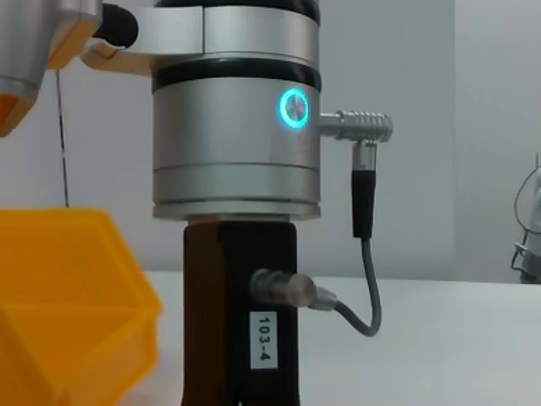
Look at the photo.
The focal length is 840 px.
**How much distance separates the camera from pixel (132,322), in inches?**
18.9 in.

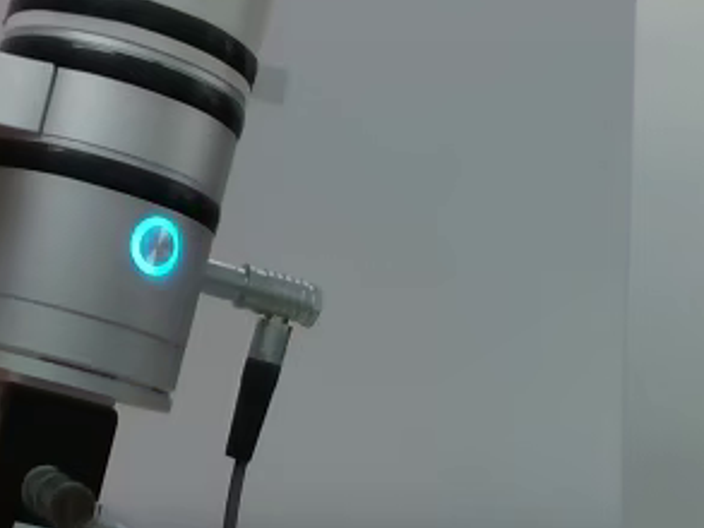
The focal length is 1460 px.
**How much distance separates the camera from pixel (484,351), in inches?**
31.8 in.

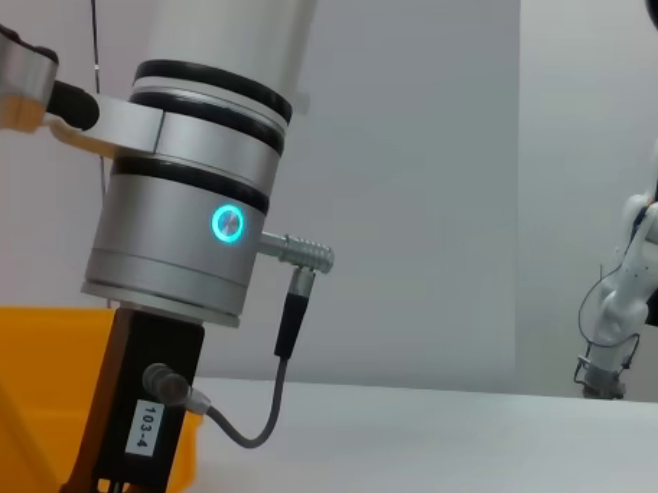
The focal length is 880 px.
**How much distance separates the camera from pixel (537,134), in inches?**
99.2 in.

